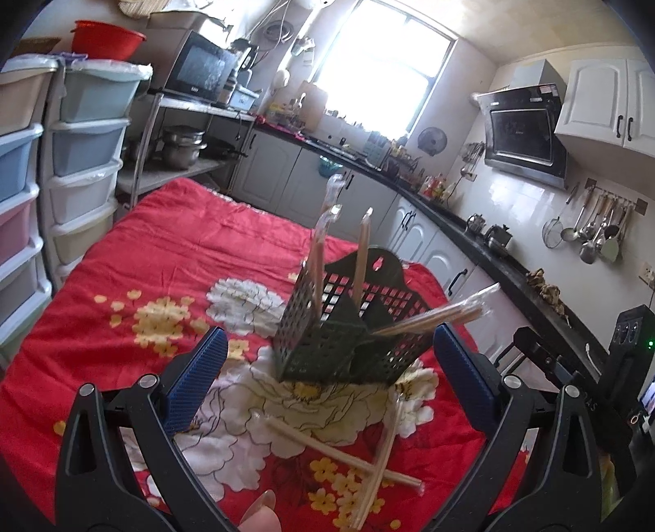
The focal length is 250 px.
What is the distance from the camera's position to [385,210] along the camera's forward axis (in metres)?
1.963

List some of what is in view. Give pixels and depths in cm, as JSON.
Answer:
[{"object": "black counter", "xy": [491, 262], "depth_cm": 71.9}, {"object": "dark perforated utensil basket", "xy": [352, 327], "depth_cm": 23.5}, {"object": "red flowered cloth", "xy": [164, 262], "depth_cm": 31.5}]

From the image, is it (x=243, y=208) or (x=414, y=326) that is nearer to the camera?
(x=414, y=326)

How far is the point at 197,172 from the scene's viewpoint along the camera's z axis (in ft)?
3.928

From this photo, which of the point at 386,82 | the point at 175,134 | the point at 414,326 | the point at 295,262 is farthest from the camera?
the point at 386,82

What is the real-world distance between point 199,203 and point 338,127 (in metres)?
2.067

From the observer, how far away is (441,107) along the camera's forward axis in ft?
6.623

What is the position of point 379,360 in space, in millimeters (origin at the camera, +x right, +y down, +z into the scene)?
(62, 118, 280)

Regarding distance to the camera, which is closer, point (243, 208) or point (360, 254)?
point (360, 254)

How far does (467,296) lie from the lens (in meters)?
0.805

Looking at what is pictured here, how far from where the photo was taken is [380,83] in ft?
6.683

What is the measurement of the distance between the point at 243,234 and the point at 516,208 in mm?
1618

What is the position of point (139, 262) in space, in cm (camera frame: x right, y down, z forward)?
(-26.4, 0.3, 28.5)

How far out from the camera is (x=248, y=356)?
263mm

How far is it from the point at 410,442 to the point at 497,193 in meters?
1.842

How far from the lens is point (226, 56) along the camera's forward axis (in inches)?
30.69

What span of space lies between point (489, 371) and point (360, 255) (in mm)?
208

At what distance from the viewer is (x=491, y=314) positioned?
66.0cm
